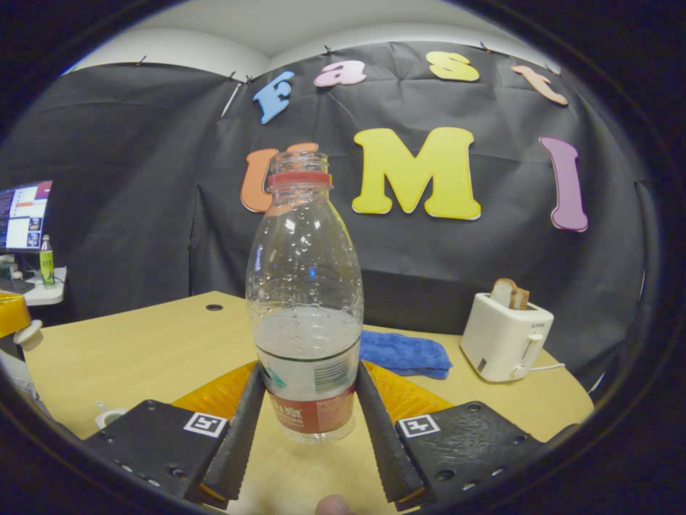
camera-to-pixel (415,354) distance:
413 mm.
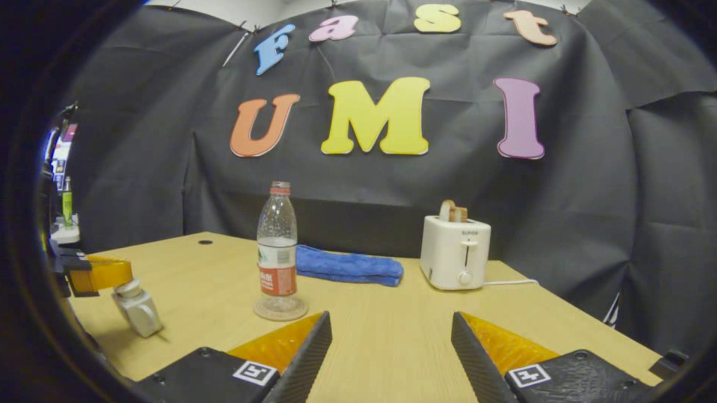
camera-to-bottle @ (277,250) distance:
325 mm.
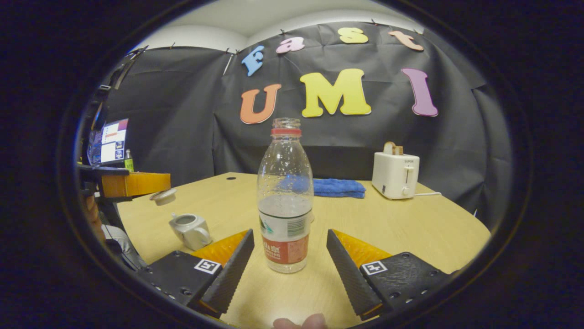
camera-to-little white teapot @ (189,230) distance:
189 mm.
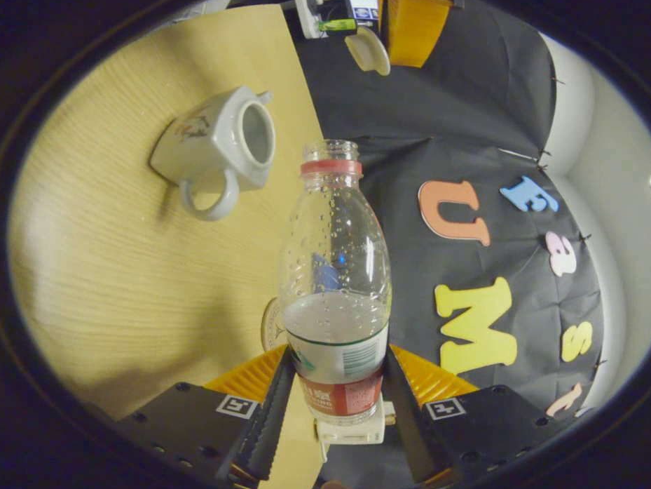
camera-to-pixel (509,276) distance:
586 mm.
